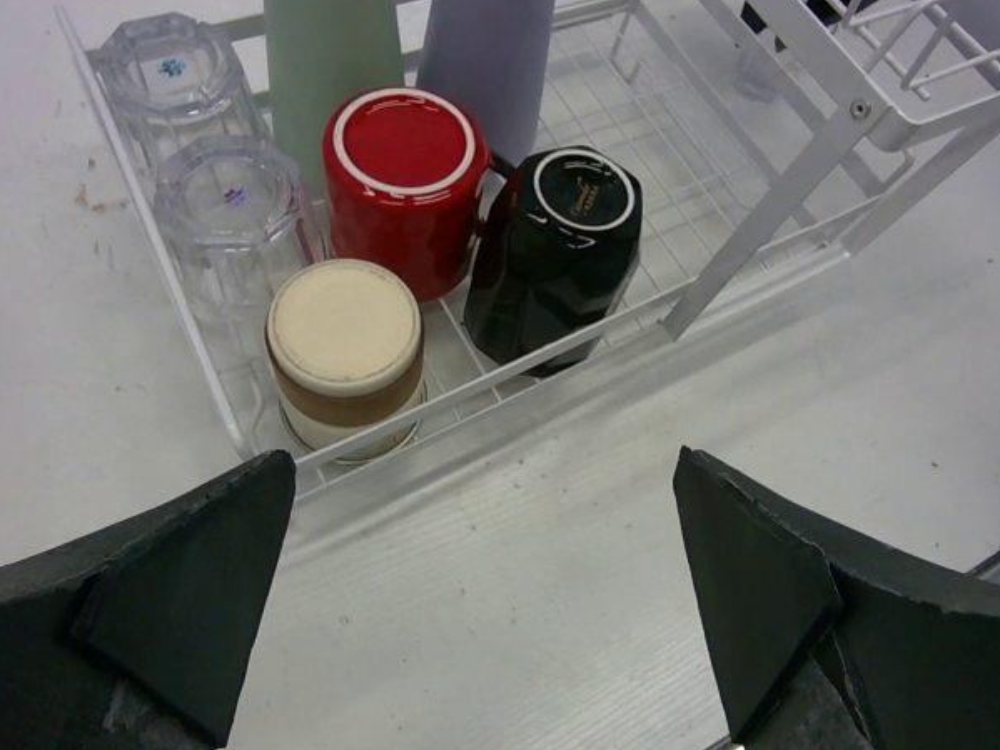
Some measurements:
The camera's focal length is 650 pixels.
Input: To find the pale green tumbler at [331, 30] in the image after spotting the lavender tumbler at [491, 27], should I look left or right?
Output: left
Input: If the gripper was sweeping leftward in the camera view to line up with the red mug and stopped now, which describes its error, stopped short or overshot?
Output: stopped short
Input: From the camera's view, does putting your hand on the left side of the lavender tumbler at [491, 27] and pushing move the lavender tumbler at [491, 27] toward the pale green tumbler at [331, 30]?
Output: no
